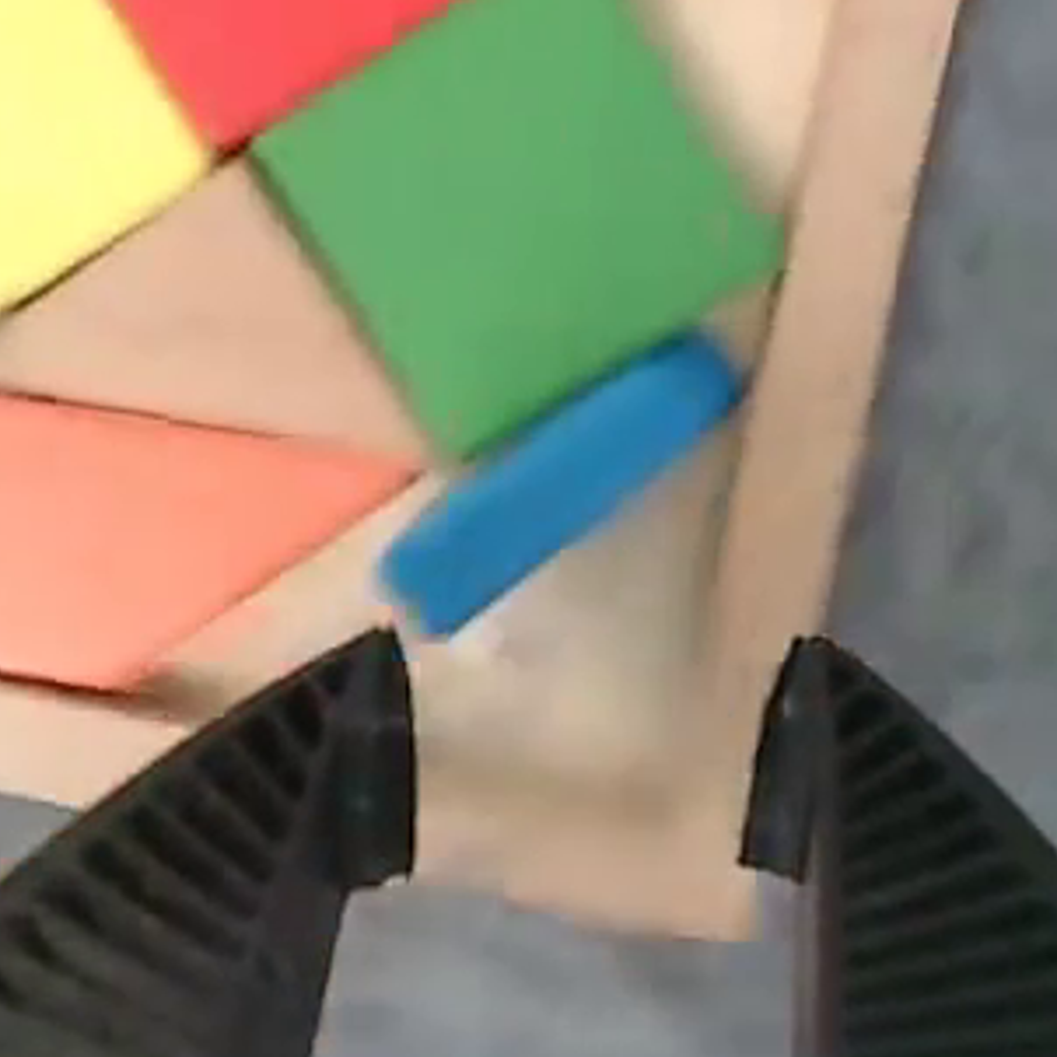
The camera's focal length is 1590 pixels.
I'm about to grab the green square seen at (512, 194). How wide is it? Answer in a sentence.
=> The real width of the green square seen at (512, 194) is roughly 0.040 m.
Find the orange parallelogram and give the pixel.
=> (15, 526)
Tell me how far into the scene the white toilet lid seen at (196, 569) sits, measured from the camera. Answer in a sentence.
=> I don't see a white toilet lid.
